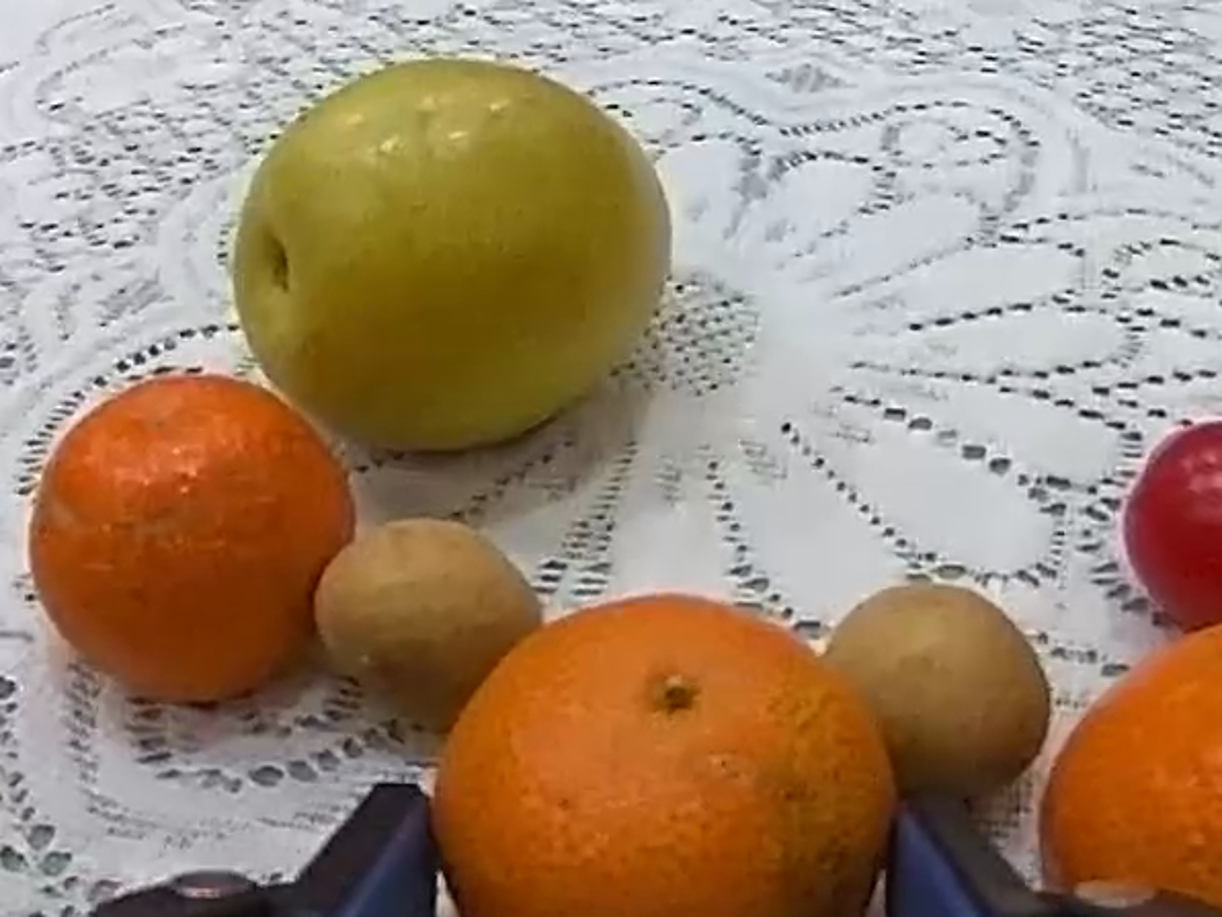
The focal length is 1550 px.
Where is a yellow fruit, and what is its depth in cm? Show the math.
Pixel: (956, 692)
Edges: (891, 589), (1004, 787)
Size in pixels = sqrt((1004 - 891)**2 + (787 - 589)**2) = 228 px
Physical size ~ 2.6 cm
Distance = focal length * physical size / size in pixels = 1550 * 2.6 / 228 = 17.7 cm
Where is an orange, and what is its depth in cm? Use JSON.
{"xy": [661, 784], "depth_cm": 14.0}
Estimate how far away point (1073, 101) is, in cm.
33.6
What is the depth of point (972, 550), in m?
0.218
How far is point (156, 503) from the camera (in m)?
0.182
